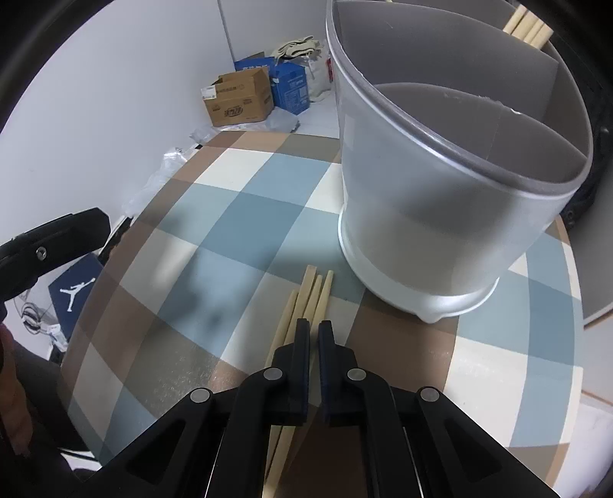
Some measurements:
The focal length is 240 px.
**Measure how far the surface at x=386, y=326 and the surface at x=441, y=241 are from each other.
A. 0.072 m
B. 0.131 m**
A

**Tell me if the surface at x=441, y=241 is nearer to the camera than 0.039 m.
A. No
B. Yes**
A

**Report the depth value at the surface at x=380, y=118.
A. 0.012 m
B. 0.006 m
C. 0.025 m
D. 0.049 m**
D

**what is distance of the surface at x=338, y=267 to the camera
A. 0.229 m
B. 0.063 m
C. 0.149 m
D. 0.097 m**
C

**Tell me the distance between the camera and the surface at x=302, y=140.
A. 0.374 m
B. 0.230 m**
B

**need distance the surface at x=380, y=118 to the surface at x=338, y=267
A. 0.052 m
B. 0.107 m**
B

